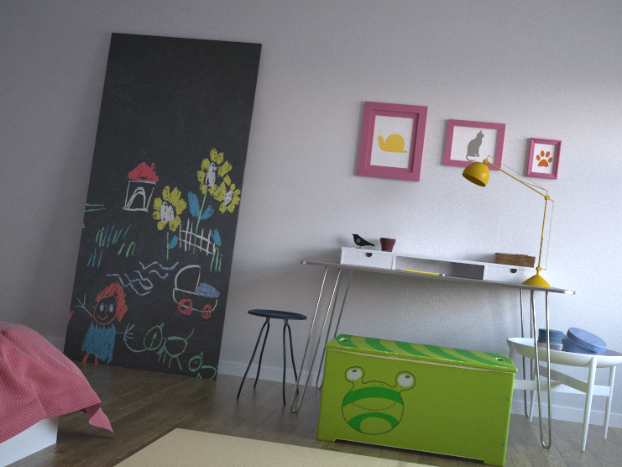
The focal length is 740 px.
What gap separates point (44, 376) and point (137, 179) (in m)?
2.23

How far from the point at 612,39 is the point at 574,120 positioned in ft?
1.63

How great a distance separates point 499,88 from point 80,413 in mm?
2860

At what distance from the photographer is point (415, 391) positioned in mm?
3091

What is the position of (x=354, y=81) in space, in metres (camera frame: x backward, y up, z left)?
(-4.47, 0.91, -0.26)

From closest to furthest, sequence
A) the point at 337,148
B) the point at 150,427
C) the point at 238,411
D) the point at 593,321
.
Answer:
the point at 150,427 → the point at 238,411 → the point at 593,321 → the point at 337,148

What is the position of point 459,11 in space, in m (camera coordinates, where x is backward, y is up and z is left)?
(-4.38, 1.30, -0.87)

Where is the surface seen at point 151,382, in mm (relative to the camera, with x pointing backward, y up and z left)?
(-4041, -810, 865)

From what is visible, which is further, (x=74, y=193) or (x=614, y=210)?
(x=74, y=193)

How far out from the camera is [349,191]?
4.45 m

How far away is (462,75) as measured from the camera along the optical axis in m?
4.36

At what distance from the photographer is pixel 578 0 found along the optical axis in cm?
426

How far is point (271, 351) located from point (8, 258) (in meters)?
1.80

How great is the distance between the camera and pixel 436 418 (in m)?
3.07

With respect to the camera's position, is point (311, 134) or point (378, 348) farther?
point (311, 134)

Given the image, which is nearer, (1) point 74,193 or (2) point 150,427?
(2) point 150,427

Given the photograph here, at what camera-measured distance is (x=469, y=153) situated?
4.32m

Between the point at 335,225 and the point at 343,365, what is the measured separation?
144 cm

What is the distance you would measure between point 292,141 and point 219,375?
148 cm

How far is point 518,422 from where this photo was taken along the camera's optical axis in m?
3.99

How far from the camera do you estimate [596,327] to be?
13.7 feet

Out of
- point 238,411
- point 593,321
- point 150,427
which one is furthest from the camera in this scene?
point 593,321

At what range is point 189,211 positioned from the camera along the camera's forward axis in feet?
14.7
